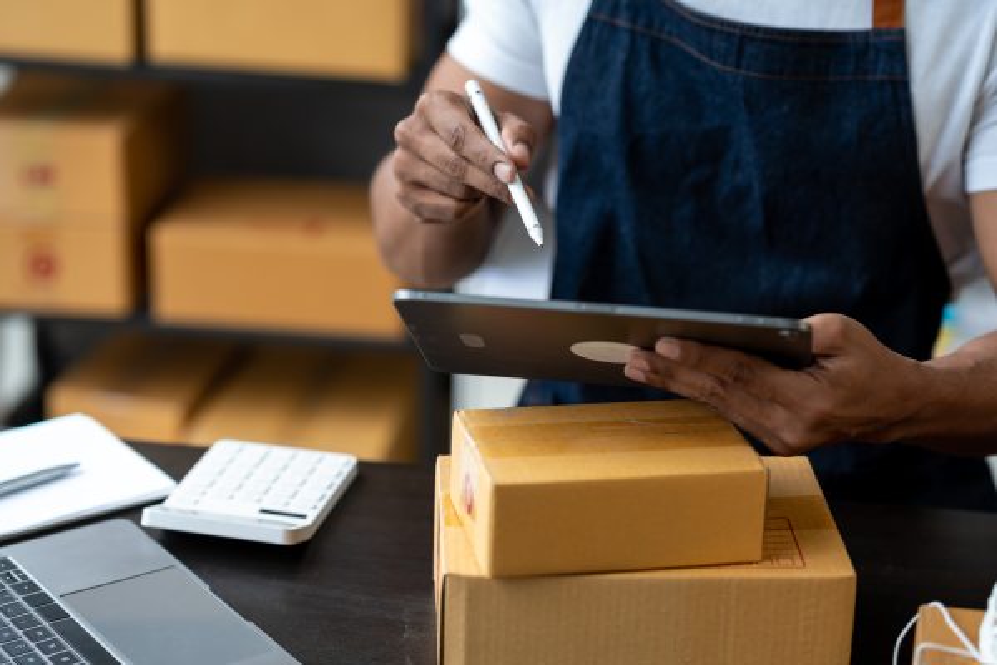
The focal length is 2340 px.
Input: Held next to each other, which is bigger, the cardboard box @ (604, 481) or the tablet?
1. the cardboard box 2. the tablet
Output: 2. the tablet
